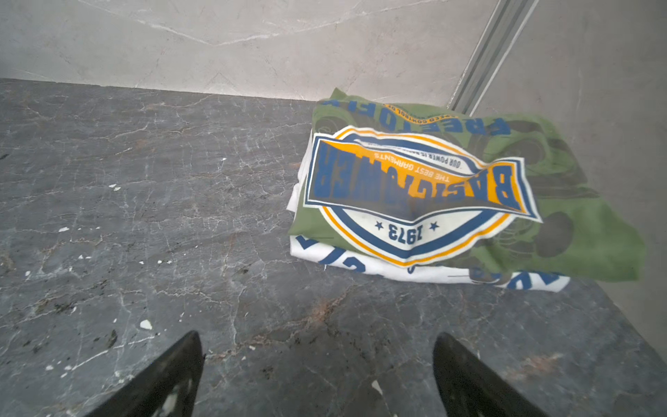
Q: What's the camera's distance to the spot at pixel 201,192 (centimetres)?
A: 24.3 centimetres
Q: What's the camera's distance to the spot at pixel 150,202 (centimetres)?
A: 22.8 centimetres
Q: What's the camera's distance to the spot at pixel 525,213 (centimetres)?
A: 15.9 centimetres
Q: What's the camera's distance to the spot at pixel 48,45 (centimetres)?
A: 34.4 centimetres
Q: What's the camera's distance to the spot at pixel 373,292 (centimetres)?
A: 19.3 centimetres
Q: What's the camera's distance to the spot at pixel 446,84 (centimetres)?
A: 40.1 centimetres
